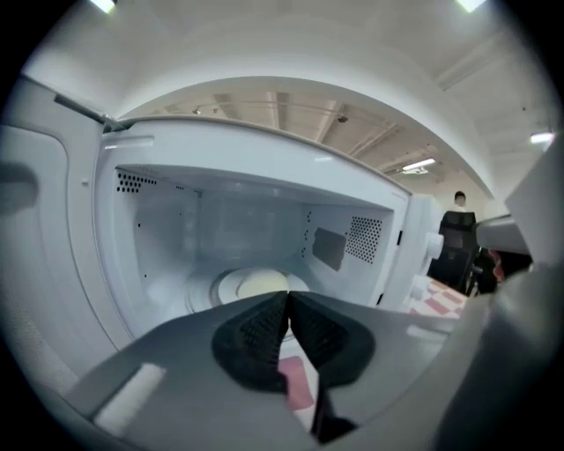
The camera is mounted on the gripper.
point (196, 243) depth: 30.1 centimetres.
d_depth(point (307, 124), point (246, 264)): 312.4 centimetres.
depth reading for point (261, 118): 330.2 centimetres.
